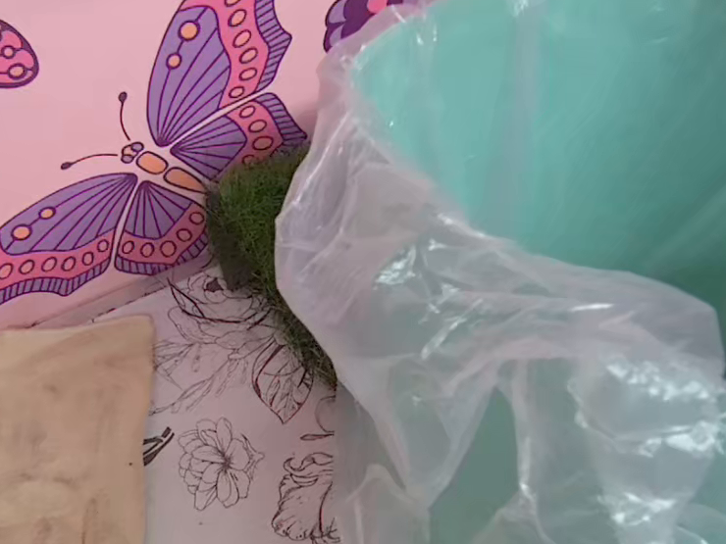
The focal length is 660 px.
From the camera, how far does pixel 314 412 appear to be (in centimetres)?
45.2

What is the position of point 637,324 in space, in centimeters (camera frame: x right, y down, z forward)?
(5.5, 1.1, 14.8)

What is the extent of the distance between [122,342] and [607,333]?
0.414 m

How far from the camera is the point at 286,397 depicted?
0.460 m

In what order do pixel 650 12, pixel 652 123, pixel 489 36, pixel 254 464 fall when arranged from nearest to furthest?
1. pixel 489 36
2. pixel 650 12
3. pixel 652 123
4. pixel 254 464

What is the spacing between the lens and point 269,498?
40.7 centimetres

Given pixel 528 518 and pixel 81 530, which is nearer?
pixel 528 518

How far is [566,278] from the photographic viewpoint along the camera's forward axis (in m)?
0.159

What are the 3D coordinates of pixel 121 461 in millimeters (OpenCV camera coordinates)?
(-163, 119, 412)

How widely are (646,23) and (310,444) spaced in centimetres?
28.3

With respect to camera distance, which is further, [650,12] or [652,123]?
[652,123]

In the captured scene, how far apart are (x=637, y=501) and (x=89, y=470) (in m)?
0.362

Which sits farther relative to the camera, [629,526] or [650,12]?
[650,12]

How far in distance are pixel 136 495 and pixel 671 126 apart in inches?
13.86

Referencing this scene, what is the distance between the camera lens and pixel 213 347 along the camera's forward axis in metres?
0.489

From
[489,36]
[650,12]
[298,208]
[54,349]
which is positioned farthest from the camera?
[54,349]

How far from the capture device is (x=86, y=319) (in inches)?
20.92

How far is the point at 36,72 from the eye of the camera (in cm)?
43.4

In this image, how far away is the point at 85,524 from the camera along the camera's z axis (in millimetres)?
379

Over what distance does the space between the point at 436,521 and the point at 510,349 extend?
5.2 cm

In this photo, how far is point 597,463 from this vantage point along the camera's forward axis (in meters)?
0.140

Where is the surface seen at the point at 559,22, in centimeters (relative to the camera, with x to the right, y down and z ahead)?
(8.0, -9.9, 31.6)

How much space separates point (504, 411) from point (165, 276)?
1.532 ft
